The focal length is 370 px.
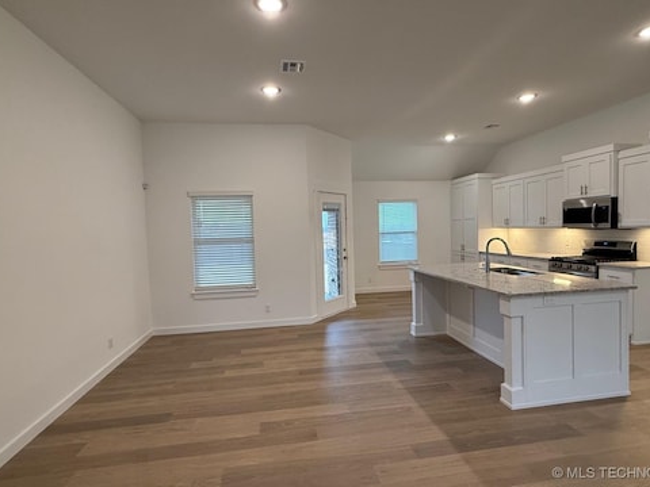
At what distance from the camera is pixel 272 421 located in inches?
110

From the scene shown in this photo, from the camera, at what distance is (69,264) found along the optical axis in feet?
10.5

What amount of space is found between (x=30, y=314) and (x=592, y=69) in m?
5.34

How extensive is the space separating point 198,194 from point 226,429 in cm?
338

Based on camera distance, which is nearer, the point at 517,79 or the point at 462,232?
the point at 517,79

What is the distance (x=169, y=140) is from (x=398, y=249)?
5.13 meters

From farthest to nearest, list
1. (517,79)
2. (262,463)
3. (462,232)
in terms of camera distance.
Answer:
1. (462,232)
2. (517,79)
3. (262,463)

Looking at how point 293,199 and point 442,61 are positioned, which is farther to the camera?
point 293,199

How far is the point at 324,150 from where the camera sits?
5856 mm

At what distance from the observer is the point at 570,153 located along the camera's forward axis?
560 centimetres

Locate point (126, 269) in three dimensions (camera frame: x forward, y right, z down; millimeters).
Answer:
(4393, -2325, 311)

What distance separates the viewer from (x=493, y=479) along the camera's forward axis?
6.79 ft

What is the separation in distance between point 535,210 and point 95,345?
20.8ft

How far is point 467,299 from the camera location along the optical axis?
4.34m

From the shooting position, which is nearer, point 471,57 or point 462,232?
point 471,57

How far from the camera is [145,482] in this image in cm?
215

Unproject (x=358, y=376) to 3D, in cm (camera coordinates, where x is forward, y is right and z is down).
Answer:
(354, 32, 127)

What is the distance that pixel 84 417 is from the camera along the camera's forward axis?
2956 mm

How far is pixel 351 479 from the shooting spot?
2.11 m

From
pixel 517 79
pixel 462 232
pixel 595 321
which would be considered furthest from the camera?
pixel 462 232

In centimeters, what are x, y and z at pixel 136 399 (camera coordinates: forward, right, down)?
(324, -164, 136)

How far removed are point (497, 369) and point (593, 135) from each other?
383cm

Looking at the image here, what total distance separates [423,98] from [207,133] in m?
2.90
